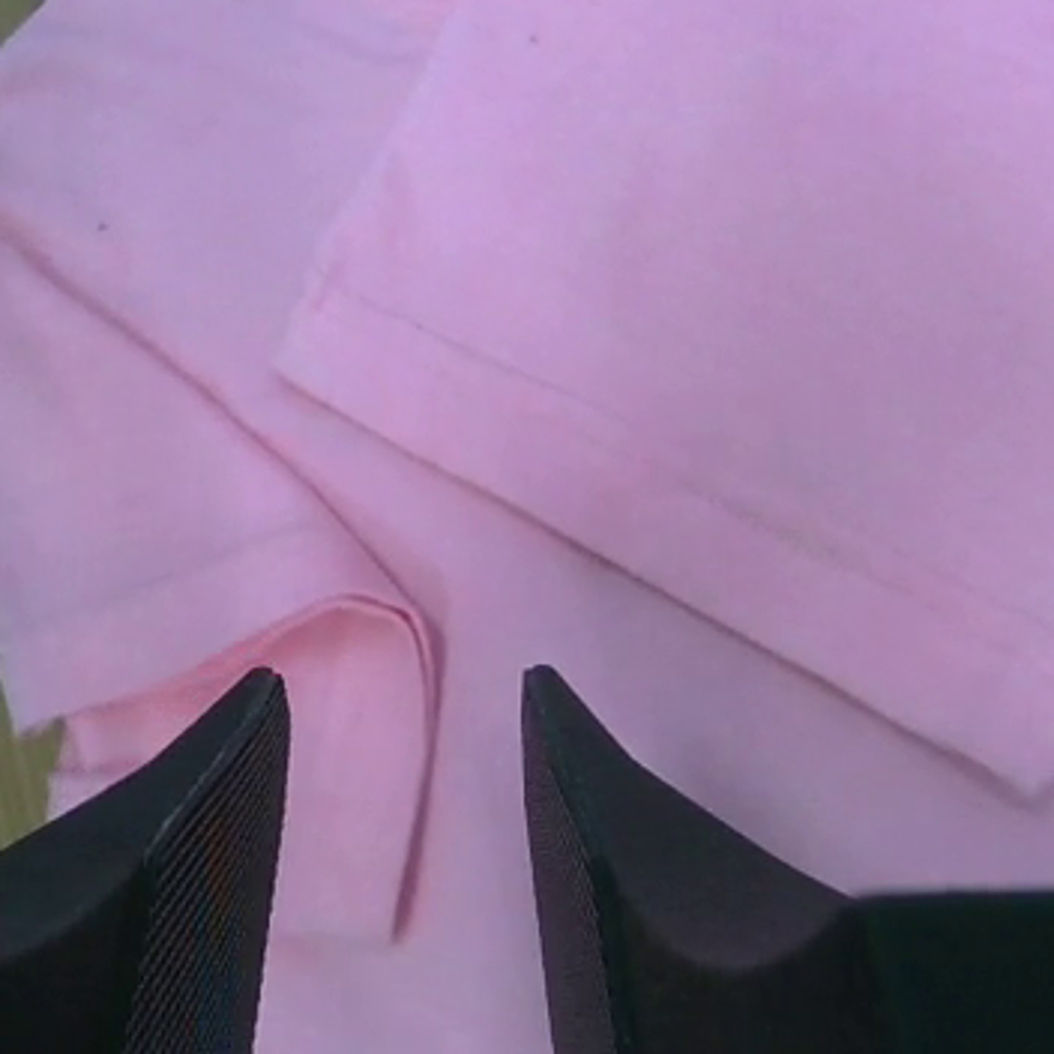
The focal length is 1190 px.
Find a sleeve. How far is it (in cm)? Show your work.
Position in the image: (160, 561)
Endpoints: (10, 700), (250, 436)
Size in pixels = √((250 − 10)² + (700 − 436)²) = 357 px
True size ≈ 7.7 cm
Depth = focal length × true size / size in pixels = 1190 × 7.7 / 357 = 25.7 cm
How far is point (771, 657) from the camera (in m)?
0.197
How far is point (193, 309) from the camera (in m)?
0.269
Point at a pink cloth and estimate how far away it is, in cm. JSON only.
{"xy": [121, 205], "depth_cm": 28.4}
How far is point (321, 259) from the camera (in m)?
0.253
